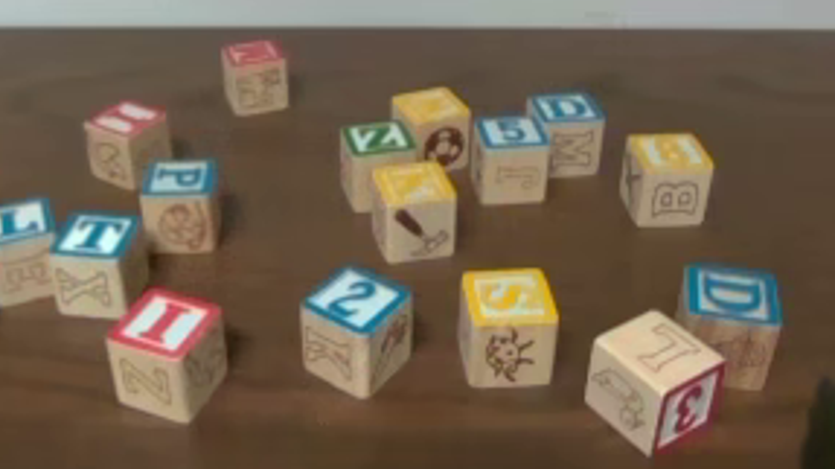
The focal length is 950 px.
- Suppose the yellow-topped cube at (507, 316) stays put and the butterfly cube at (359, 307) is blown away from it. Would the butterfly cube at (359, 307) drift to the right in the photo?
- No
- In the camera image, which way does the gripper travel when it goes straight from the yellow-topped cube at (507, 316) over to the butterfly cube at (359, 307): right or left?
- Left
